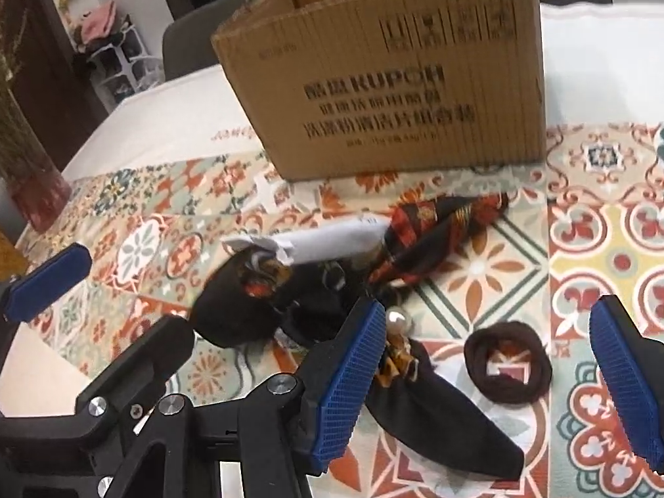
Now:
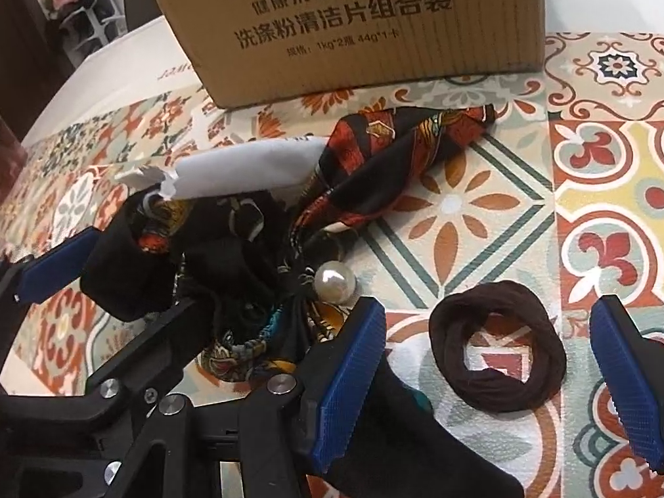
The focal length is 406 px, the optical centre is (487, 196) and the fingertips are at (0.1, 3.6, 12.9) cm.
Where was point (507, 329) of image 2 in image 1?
[515, 351]
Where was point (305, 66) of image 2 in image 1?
[360, 154]
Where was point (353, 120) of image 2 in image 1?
[407, 208]
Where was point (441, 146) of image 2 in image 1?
[470, 226]
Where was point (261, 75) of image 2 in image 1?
[323, 158]
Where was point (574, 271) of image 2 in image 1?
[560, 314]
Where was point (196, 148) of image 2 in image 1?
[266, 212]
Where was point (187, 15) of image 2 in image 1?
[261, 106]
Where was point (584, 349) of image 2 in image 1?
[567, 364]
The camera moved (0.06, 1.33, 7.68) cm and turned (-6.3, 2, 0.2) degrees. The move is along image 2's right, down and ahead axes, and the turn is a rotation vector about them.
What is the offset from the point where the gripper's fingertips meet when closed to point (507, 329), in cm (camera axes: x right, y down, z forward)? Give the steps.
Match in image 1: (515, 351)
Lens distortion: too large to triangulate
Estimated depth: about 13.9 cm
Right of the camera = (x - centre x) * depth / focal length = (507 - 487) * 13.9 / 406 = 0.7 cm
Down from the camera = (y - centre y) * depth / focal length = (329 - 196) * 13.9 / 406 = 4.6 cm
Offset = (right, down, depth) - fingertips = (0.7, 4.6, 13.9) - (0.1, 3.6, 12.9) = (0.6, 1.0, 1.0) cm
If I closed now, would that point be between the fingertips? maybe
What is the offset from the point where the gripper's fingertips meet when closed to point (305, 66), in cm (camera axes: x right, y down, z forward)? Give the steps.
Match in image 1: (360, 154)
Lens distortion: too large to triangulate
Estimated depth: about 21.7 cm
Right of the camera: about -10.9 cm
Down from the camera: about -7.8 cm
Offset = (right, down, depth) - fingertips = (-10.9, -7.8, 21.7) - (0.1, 3.6, 12.9) = (-11.0, -11.4, 8.8) cm
If I closed now, would that point be between the fingertips? no
